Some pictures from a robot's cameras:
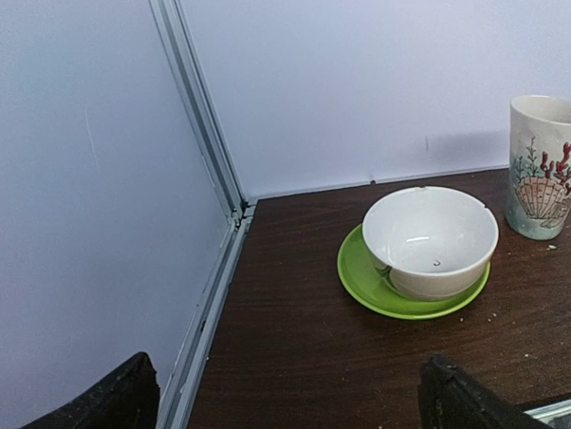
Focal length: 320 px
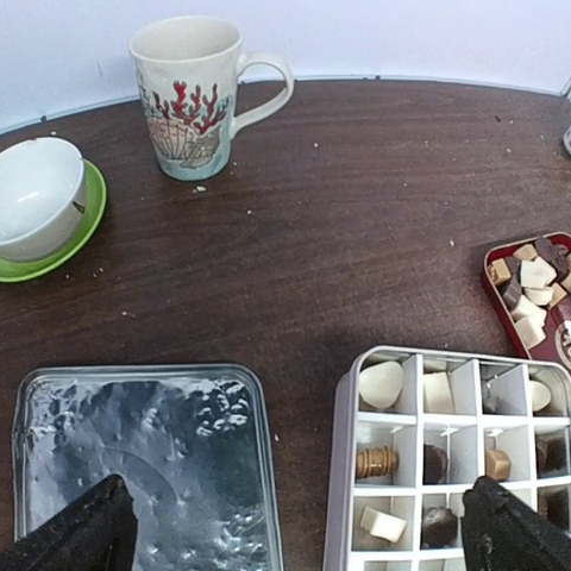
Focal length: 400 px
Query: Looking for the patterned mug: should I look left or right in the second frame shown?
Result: Left.
